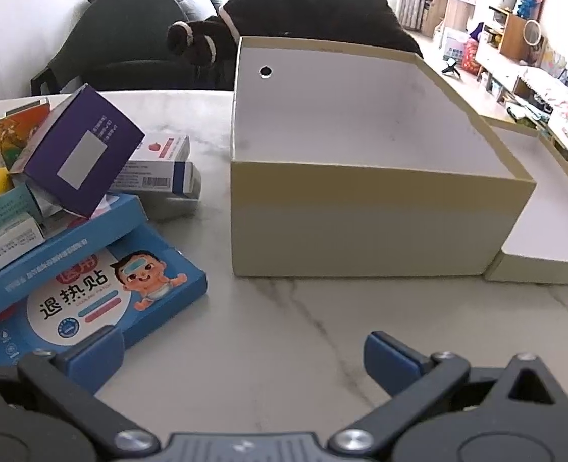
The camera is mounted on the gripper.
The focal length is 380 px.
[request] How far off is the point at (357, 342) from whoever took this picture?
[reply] 27.5cm
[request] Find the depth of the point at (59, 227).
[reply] 26.1cm
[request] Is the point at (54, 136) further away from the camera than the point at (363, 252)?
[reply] no
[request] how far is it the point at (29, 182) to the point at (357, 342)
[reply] 27.7cm
